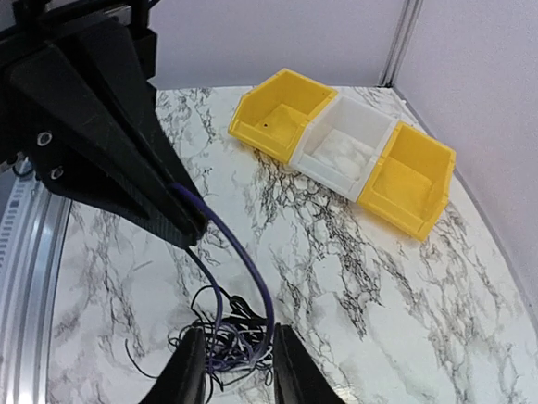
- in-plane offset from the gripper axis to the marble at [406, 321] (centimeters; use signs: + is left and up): -22.2, -23.3
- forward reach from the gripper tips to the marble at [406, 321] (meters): 0.171
